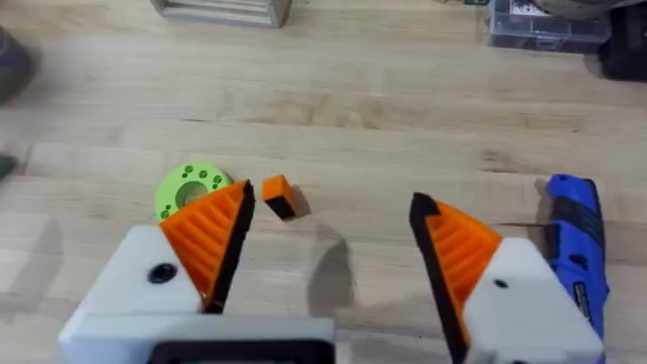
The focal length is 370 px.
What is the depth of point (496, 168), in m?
0.416
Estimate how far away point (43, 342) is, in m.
0.397
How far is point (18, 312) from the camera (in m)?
0.410
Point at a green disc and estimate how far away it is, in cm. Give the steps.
Position in the image: (194, 177)
Endpoints: (156, 201), (217, 169)
Apparent span = sqrt((217 - 156)**2 + (201 - 169)**2) = 69 px
True span ~ 7.7 cm
Distance from the camera = focal length * true span / apparent span = 370 * 7.7 / 69 = 41.3 cm
